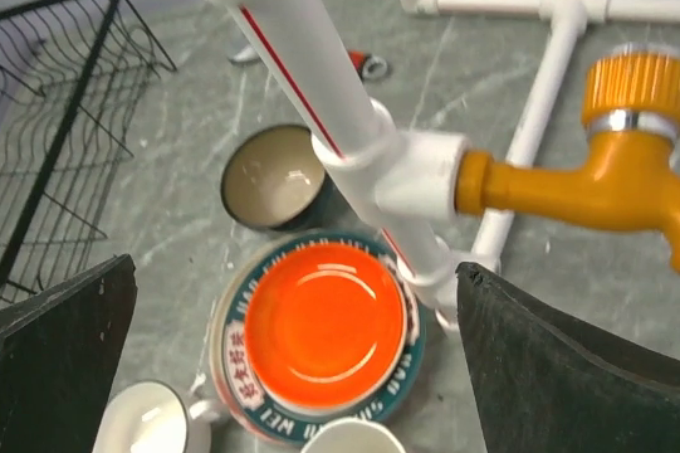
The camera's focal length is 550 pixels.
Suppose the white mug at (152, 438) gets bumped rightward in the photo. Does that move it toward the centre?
yes
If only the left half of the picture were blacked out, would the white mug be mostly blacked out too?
yes
